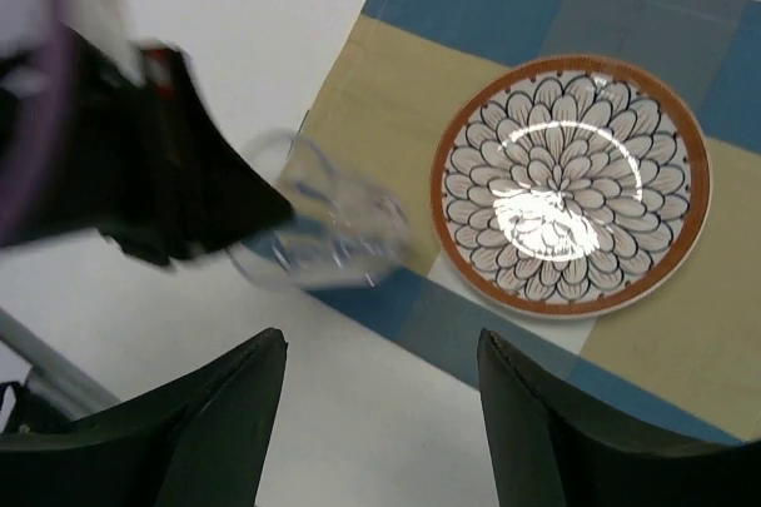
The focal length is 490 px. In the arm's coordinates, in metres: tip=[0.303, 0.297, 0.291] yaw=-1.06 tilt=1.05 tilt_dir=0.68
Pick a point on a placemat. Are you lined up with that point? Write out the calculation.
Placemat: at (699, 361)
Going straight down, the gripper lands at: (484, 353)
Error right in the image ≈ 0.159 m
Error up in the image ≈ -0.005 m
Image right, in the arm's axes = (cos(yaw), sin(yaw)) = (cos(-1.06), sin(-1.06)) = (0.489, -0.872)
Image up, in the arm's axes = (-sin(yaw), cos(yaw)) = (0.872, 0.489)
Move = error right × image right + error up × image up = 0.159 × (0.489, -0.872) + (-0.005) × (0.872, 0.489) = (0.073, -0.141) m
Goal = tip + move = (0.303, 0.297) + (0.073, -0.141) = (0.376, 0.156) m
Distance to move = √(0.073² + (-0.141)²) = 0.159 m
Lined up (within 0.02 m)? 0.159 ≥ 0.02, so no
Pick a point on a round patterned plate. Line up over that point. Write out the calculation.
Round patterned plate: at (571, 183)
Going straight down, the gripper lands at: (484, 353)
Error right in the image ≈ 0.074 m
Error up in the image ≈ 0.136 m
Image right, in the arm's axes = (cos(yaw), sin(yaw)) = (cos(-1.06), sin(-1.06)) = (0.489, -0.872)
Image up, in the arm's axes = (-sin(yaw), cos(yaw)) = (0.872, 0.489)
Move = error right × image right + error up × image up = 0.074 × (0.489, -0.872) + 0.136 × (0.872, 0.489) = (0.155, 0.002) m
Goal = tip + move = (0.303, 0.297) + (0.155, 0.002) = (0.458, 0.299) m
Distance to move = √(0.155² + 0.002²) = 0.155 m
Lined up before the move (within 0.02 m)? 0.155 ≥ 0.02, so no
